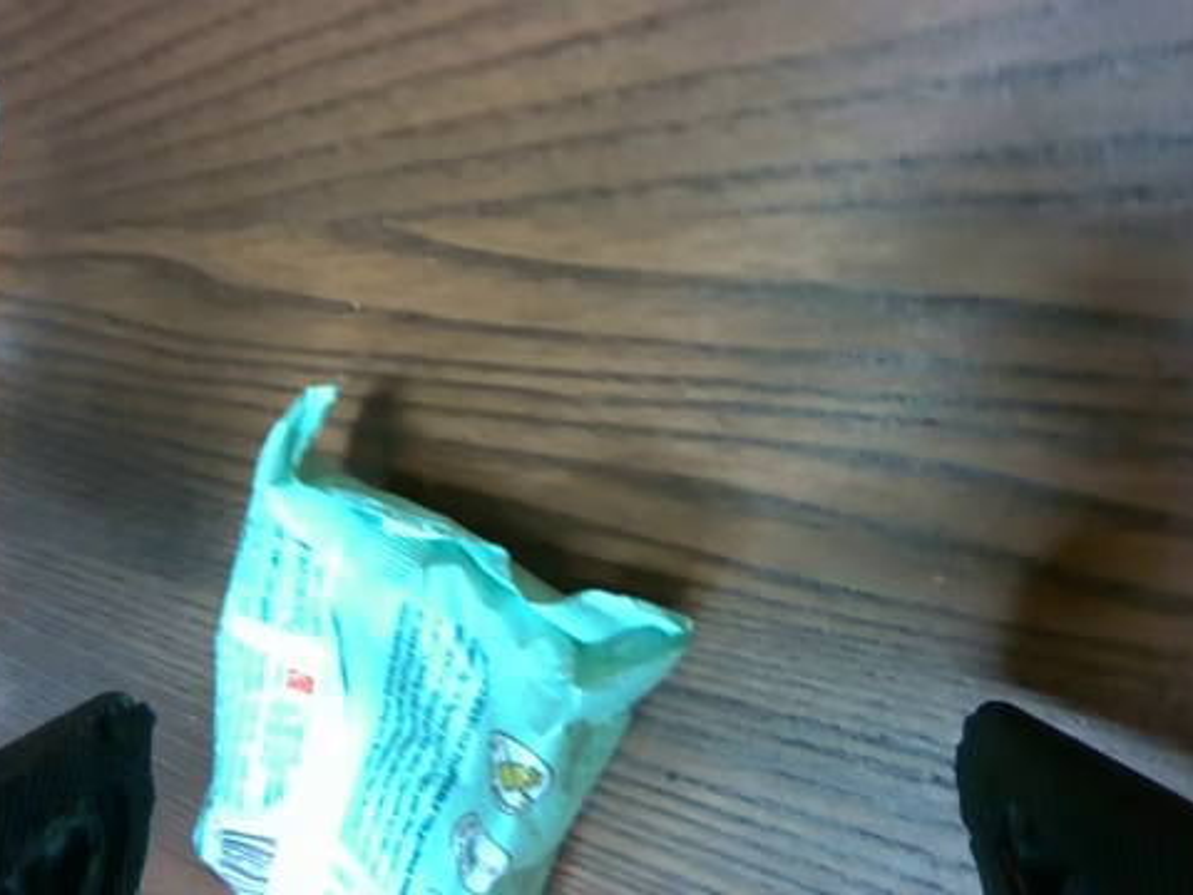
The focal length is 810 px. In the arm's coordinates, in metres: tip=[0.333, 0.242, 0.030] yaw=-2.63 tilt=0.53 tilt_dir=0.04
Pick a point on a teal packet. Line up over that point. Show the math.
Teal packet: at (428, 684)
Going straight down, the gripper lands at: (634, 676)
Error right in the picture ≈ -0.030 m
Error up in the picture ≈ -0.007 m
Picture right, in the arm's axes = (cos(yaw), sin(yaw)) = (cos(-2.63), sin(-2.63)) = (-0.872, -0.490)
Picture up, in the arm's axes = (-sin(yaw), cos(yaw)) = (0.490, -0.872)
Move = error right · picture right + error up · picture up = -0.030 · (-0.872, -0.490) + (-0.007) · (0.490, -0.872) = (0.023, 0.021) m
New position = tip + move = (0.333, 0.242) + (0.023, 0.021) = (0.356, 0.263) m
Distance to move = √(0.023² + 0.021²) = 0.031 m
Lined up before moving (within 0.02 m)? 0.031 ≥ 0.02, so no
